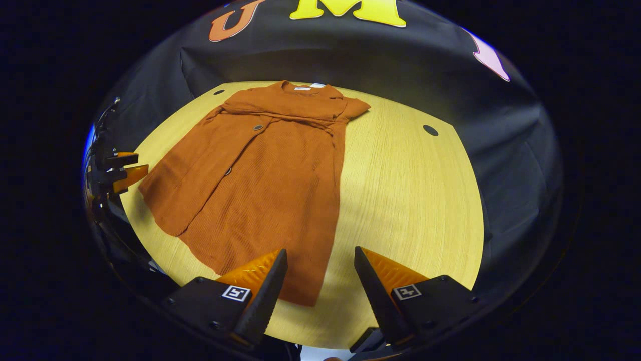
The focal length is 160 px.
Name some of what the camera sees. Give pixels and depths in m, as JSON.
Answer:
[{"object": "garment", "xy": [260, 175], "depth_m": 0.242}]

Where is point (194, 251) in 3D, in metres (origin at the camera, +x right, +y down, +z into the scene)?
(-0.184, 0.111, 0.161)

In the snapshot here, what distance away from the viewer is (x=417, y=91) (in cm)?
40.0

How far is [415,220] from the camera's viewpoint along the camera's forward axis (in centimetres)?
22.5

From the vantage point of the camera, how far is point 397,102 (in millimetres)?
487

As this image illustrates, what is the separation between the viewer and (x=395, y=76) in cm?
37.8

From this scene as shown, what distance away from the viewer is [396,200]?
0.245 metres

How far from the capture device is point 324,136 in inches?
12.22

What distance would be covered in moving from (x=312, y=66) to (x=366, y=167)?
19.36 inches

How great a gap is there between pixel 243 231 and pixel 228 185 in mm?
91

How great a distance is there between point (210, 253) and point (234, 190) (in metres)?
0.114

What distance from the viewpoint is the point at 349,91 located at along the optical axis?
49.7 centimetres

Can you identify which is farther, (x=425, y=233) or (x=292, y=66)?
(x=292, y=66)

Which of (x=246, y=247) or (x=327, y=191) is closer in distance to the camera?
(x=246, y=247)

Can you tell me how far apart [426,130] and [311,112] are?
349 mm

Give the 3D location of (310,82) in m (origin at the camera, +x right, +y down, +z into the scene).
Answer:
(-0.042, -0.461, 0.523)

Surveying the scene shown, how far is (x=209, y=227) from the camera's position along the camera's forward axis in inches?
7.35

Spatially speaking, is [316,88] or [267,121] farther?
[316,88]
